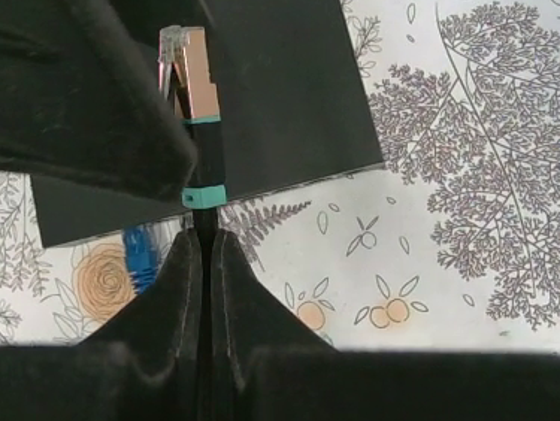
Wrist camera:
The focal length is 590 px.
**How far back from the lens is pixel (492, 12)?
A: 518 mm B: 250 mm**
B

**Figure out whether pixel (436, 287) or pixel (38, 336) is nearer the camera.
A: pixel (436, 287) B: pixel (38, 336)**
A

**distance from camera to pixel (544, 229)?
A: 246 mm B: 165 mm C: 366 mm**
A

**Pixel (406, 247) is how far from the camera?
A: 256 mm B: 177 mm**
A

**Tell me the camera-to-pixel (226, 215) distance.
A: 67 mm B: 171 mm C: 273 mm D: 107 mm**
C

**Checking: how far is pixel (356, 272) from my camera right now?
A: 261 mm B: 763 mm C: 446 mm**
A

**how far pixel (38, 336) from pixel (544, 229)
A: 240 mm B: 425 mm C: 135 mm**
A

